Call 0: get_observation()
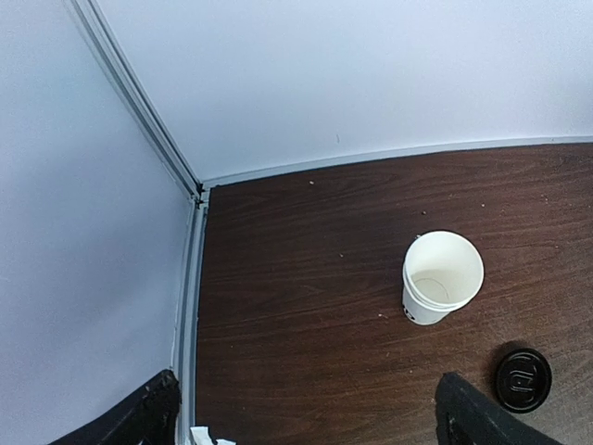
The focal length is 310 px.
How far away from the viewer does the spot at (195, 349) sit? 43.1 centimetres
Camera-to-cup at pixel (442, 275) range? 38.0 centimetres
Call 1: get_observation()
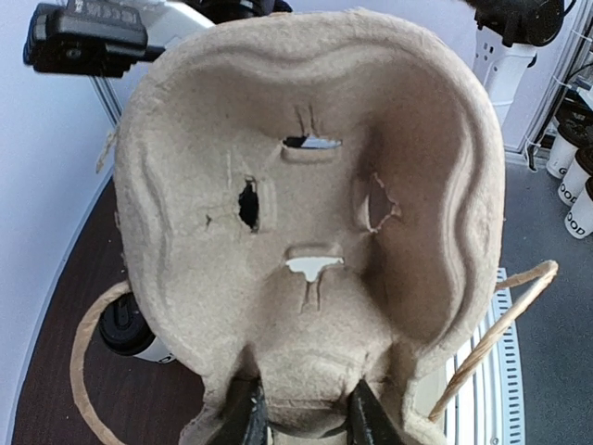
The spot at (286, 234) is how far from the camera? 11.6 centimetres
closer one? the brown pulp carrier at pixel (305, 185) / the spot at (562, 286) The brown pulp carrier at pixel (305, 185)
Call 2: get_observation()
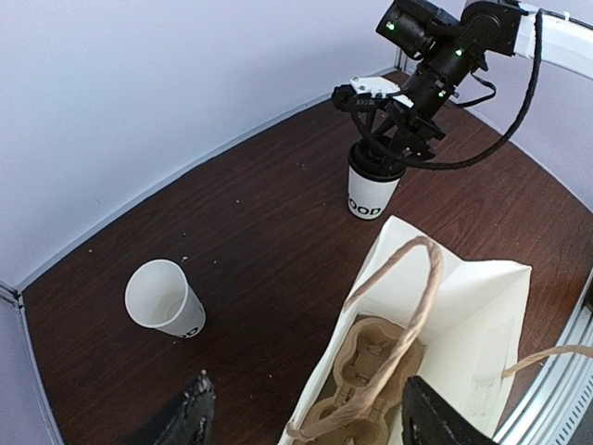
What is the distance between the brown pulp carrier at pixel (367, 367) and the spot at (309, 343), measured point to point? 8.7 centimetres
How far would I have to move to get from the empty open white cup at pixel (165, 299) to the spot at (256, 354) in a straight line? 15.1 centimetres
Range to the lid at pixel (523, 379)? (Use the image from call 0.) 31.6 centimetres
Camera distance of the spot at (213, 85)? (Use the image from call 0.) 45.3 centimetres
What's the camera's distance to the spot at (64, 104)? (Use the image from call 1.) 49.1 centimetres
